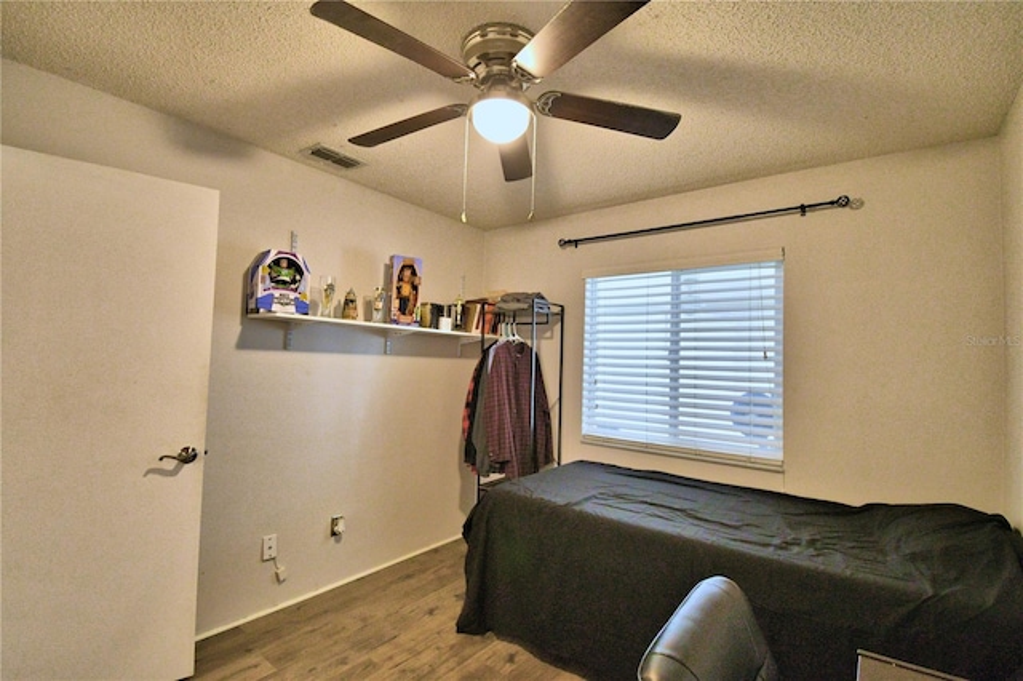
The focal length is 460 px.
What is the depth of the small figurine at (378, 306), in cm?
285.7
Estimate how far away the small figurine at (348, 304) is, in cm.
268.6
